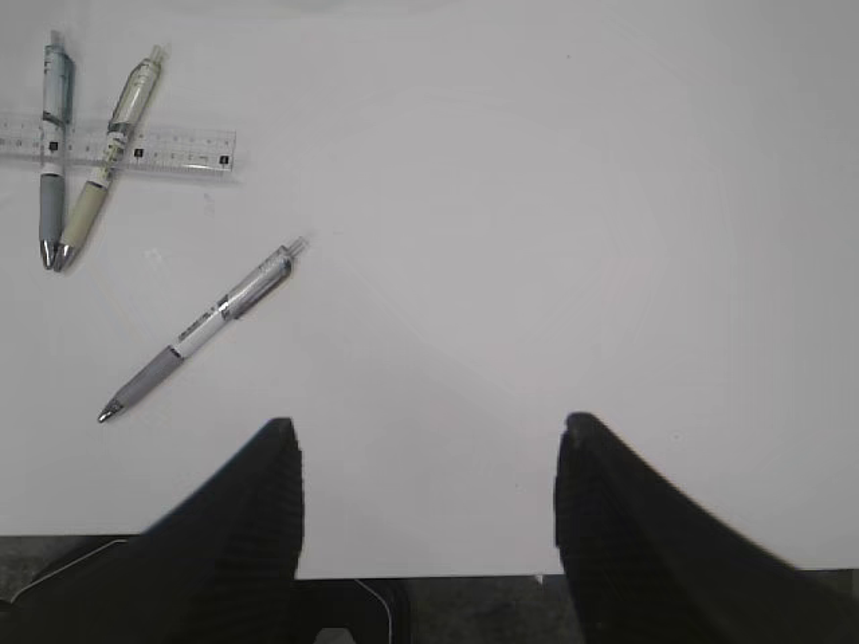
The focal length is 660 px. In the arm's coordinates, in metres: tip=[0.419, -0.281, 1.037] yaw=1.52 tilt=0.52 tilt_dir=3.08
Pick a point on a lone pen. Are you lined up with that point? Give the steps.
Lone pen: pixel (203, 329)
Going straight down, the gripper lands at: (414, 383)
Error right in the picture ≈ -0.119 m
Error up in the picture ≈ 0.031 m
Picture right, in the arm's axes = (cos(yaw), sin(yaw)) = (cos(1.52), sin(1.52)) = (0.051, 0.999)
Picture up, in the arm's axes = (-sin(yaw), cos(yaw)) = (-0.999, 0.051)
Move = error right × picture right + error up × picture up = -0.119 × (0.051, 0.999) + 0.031 × (-0.999, 0.051) = (-0.037, -0.117) m
New position = tip + move = (0.419, -0.281) + (-0.037, -0.117) = (0.382, -0.398) m
Length of the move = √((-0.037)² + (-0.117)²) = 0.123 m
Lined up (within 0.02 m)? 0.123 ≥ 0.02, so no
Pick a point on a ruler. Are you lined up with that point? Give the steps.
Ruler: pixel (176, 146)
Going straight down, the gripper lands at: (414, 383)
Error right in the picture ≈ -0.140 m
Error up in the picture ≈ 0.140 m
Picture right, in the arm's axes = (cos(yaw), sin(yaw)) = (cos(1.52), sin(1.52)) = (0.051, 0.999)
Picture up, in the arm's axes = (-sin(yaw), cos(yaw)) = (-0.999, 0.051)
Move = error right × picture right + error up × picture up = -0.140 × (0.051, 0.999) + 0.140 × (-0.999, 0.051) = (-0.147, -0.133) m
New position = tip + move = (0.419, -0.281) + (-0.147, -0.133) = (0.272, -0.414) m
Length of the move = √((-0.147)² + (-0.133)²) = 0.198 m
Lined up (within 0.02 m)? 0.198 ≥ 0.02, so no
